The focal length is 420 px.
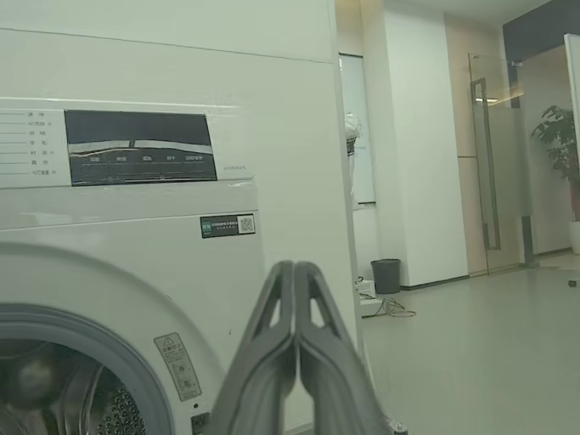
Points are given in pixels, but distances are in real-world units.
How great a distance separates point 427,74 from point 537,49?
111.4 cm

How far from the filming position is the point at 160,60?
849 mm

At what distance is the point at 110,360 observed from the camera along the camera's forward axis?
1.343ft

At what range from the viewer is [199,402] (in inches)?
17.60

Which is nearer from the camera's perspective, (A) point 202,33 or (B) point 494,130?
(A) point 202,33

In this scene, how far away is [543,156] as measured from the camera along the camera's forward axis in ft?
13.041

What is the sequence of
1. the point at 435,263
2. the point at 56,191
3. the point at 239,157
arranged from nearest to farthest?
the point at 56,191
the point at 239,157
the point at 435,263

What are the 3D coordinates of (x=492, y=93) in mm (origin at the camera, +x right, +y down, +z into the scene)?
(1804, -1104, 3702)

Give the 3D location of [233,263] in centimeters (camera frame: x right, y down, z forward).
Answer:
(-6.1, 5.1, 45.6)

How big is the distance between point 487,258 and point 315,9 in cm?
324.4

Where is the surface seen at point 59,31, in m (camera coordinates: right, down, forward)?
(-0.428, -0.346, 0.765)

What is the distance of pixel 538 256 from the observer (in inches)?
154.90

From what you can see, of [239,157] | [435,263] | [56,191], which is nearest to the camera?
[56,191]

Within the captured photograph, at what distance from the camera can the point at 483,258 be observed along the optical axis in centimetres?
363.7

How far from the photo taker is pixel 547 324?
2137 mm

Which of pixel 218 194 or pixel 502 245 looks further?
pixel 502 245

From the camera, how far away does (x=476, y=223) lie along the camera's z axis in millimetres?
3611

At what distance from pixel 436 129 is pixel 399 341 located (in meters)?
1.985

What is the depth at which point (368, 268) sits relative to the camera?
3510 mm

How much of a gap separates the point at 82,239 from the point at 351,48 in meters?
3.292

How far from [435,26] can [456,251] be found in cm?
187.2

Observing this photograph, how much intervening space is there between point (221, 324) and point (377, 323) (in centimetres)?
217.4

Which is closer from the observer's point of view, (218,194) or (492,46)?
(218,194)
